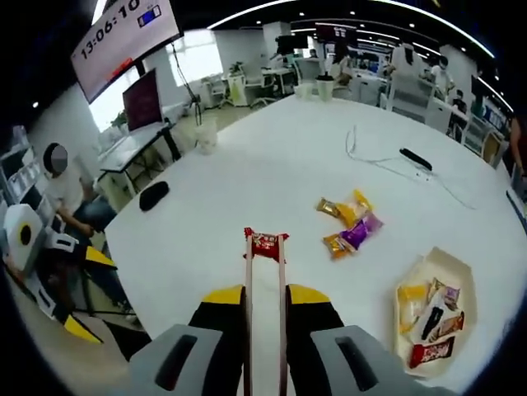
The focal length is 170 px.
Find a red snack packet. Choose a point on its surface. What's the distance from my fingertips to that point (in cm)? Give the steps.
Where the fingertips would meet: pixel (280, 275), depth ≈ 12.8 cm
Red snack packet: pixel (264, 242), depth ≈ 15.4 cm
Forward = object depth - fingertip depth = 15.4 - 12.8 = 2.6 cm
Right of the fingertips ≈ -1.2 cm
Down from the fingertips ≈ -2.1 cm
Straight-line distance = √(forward² + right² + down²) = √(2.6² + (-1.2)² + (-2.1)²) = 3.6 cm
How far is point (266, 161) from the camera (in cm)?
43.4
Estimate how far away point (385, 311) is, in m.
0.17
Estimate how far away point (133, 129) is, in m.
0.60
